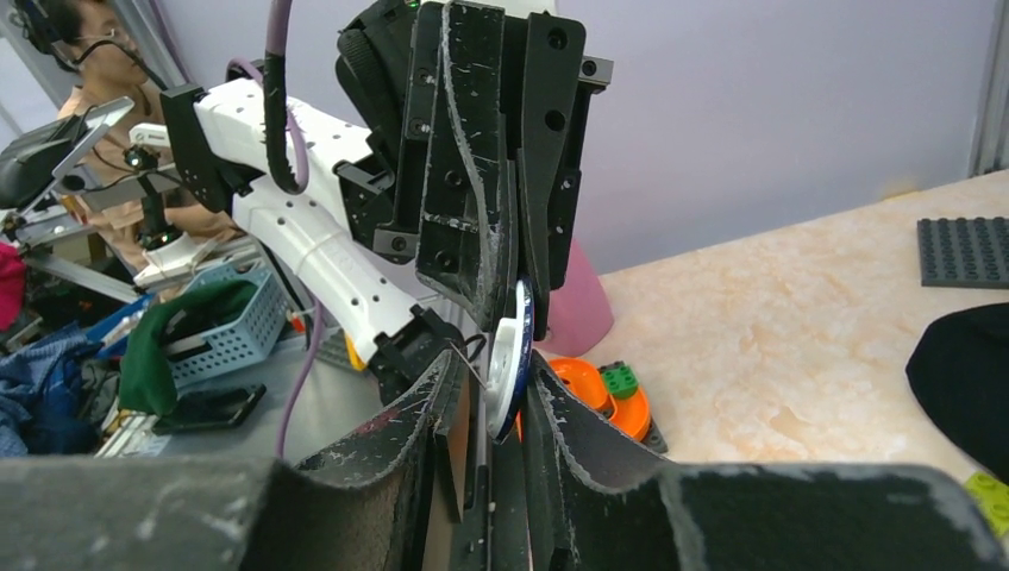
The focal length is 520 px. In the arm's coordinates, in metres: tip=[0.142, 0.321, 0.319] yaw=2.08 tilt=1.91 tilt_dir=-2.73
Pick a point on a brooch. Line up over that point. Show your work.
Brooch: pixel (509, 351)
Going straight down, the gripper lands at: (491, 359)
Offset right in the image ≈ 0.009 m
Offset up in the image ≈ -0.020 m
Image right, in the arm's axes = (cos(yaw), sin(yaw)) = (cos(2.08), sin(2.08)) = (-0.487, 0.873)
Image up, in the arm's axes = (-sin(yaw), cos(yaw)) = (-0.873, -0.487)
Move = offset right × image right + offset up × image up = 0.009 × (-0.487, 0.873) + (-0.020) × (-0.873, -0.487) = (0.013, 0.018) m
New position = tip + move = (0.142, 0.321) + (0.013, 0.018) = (0.155, 0.339) m
Distance to move = √(0.013² + 0.018²) = 0.022 m
Lined up to begin with (within 0.02 m)? 0.022 ≥ 0.02, so no
